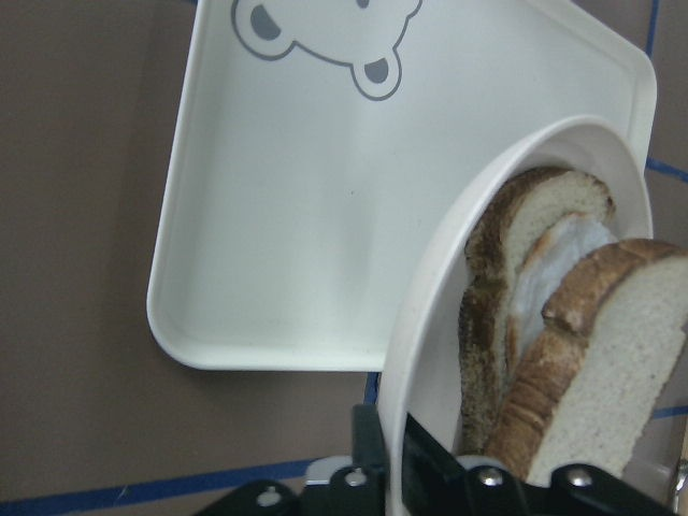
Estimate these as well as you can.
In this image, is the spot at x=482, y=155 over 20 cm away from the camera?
yes
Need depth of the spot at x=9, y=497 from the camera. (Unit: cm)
Somewhere near 20.5 cm.
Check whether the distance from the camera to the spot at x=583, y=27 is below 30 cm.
no
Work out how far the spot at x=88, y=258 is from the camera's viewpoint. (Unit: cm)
Close to 21.3 cm.
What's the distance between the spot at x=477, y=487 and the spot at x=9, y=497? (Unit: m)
Approximately 0.200 m.
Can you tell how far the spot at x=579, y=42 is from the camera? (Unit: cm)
Roughly 37.8 cm.
